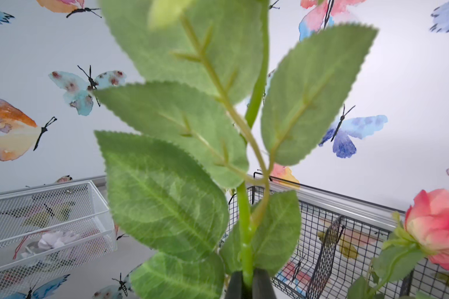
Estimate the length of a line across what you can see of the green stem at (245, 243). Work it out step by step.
True span: about 4.1 cm
Edges: (242, 183), (248, 288)
Span in the image = sqrt((248 - 242)^2 + (288 - 183)^2) = 105 px
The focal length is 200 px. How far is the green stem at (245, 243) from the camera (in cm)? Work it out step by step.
Depth = focal length * true span / span in the image = 200 * 4.1 / 105 = 7.8 cm
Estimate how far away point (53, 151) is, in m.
0.45
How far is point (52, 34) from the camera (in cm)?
41.9
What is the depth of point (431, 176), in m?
0.31
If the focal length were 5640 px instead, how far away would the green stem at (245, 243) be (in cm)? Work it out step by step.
Depth = focal length * true span / span in the image = 5640 * 4.1 / 105 = 220.2 cm
